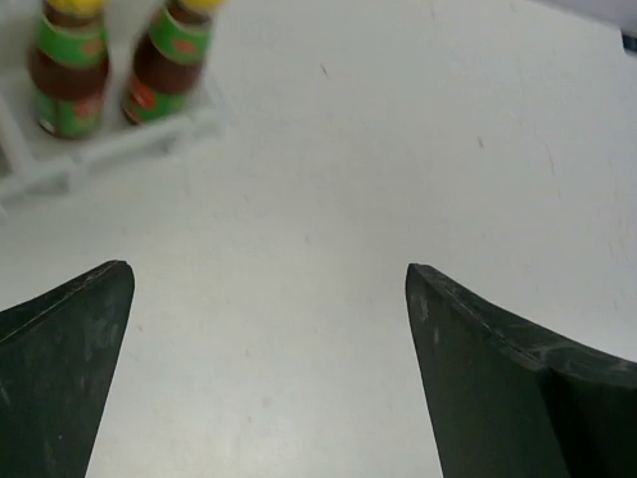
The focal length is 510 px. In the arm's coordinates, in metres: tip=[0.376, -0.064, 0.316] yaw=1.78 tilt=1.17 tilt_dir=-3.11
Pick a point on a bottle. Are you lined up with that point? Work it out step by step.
Bottle: at (69, 67)
Going straight down, the gripper lands at: (142, 320)
Error right in the picture ≈ -0.070 m
Error up in the picture ≈ 0.142 m
Picture right, in the arm's axes = (cos(yaw), sin(yaw)) = (cos(1.78), sin(1.78)) = (-0.208, 0.978)
Picture up, in the arm's axes = (-sin(yaw), cos(yaw)) = (-0.978, -0.208)
Move = error right · picture right + error up · picture up = -0.070 · (-0.208, 0.978) + 0.142 · (-0.978, -0.208) = (-0.124, -0.098) m
Target = tip + move = (0.376, -0.064) + (-0.124, -0.098) = (0.252, -0.162) m
Distance to move = √((-0.124)² + (-0.098)²) = 0.158 m
Lined up (within 0.02 m)? 0.158 ≥ 0.02, so no
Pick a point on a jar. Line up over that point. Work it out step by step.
Jar: at (170, 54)
Going straight down, the gripper lands at: (142, 320)
Error right in the picture ≈ -0.012 m, after correcting for the viewing angle (in raw pixels, the point is right of the landing spot)
Error up in the picture ≈ 0.162 m
Picture right, in the arm's axes = (cos(yaw), sin(yaw)) = (cos(1.78), sin(1.78)) = (-0.208, 0.978)
Picture up, in the arm's axes = (-sin(yaw), cos(yaw)) = (-0.978, -0.208)
Move = error right · picture right + error up · picture up = -0.012 · (-0.208, 0.978) + 0.162 · (-0.978, -0.208) = (-0.156, -0.045) m
Target = tip + move = (0.376, -0.064) + (-0.156, -0.045) = (0.220, -0.109) m
Distance to move = √((-0.156)² + (-0.045)²) = 0.162 m
Lined up before moving (within 0.02 m)? 0.162 ≥ 0.02, so no
